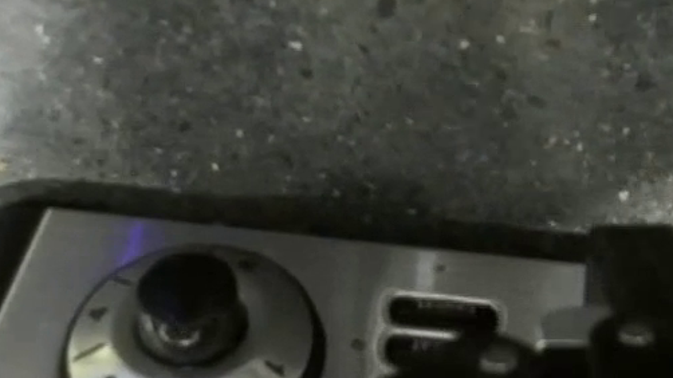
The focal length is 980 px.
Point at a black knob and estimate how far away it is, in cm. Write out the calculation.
Pixel: (188, 342)
Edge pixels: (191, 251), (191, 366)
Span in pixels = 366 - 251 = 115 px
Physical span ≈ 2.2 cm
Depth = focal length · physical span / span in pixels = 980 · 2.2 / 115 = 18.7 cm
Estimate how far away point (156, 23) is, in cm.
19.8
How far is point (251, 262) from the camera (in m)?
0.206
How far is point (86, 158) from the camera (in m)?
0.226
